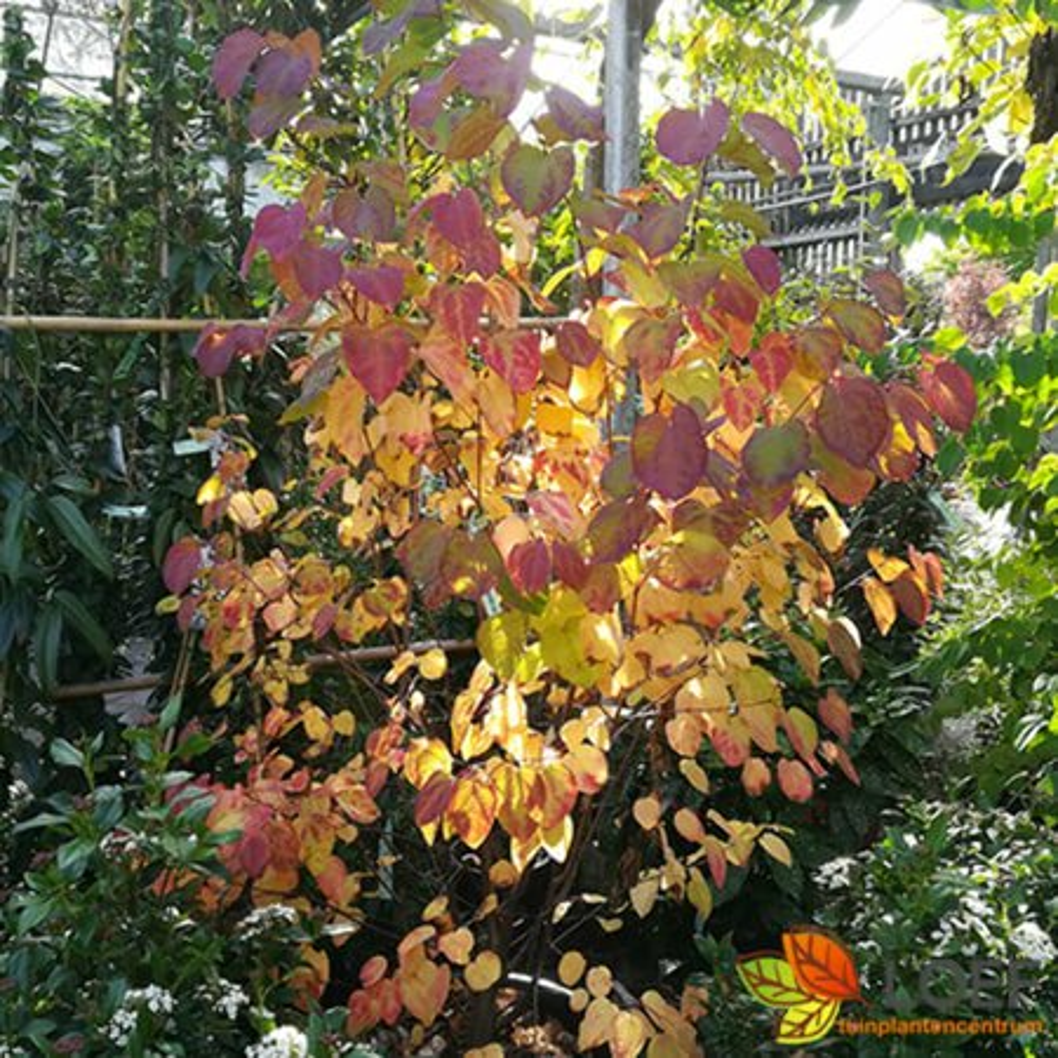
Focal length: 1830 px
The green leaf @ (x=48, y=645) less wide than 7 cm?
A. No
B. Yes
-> B
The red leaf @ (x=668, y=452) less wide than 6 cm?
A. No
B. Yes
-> A
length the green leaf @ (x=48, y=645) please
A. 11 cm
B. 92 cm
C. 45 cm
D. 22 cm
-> A
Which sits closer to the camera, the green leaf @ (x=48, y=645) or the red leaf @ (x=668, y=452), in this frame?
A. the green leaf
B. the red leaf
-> B
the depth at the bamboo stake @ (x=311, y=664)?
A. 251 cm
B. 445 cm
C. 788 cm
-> A
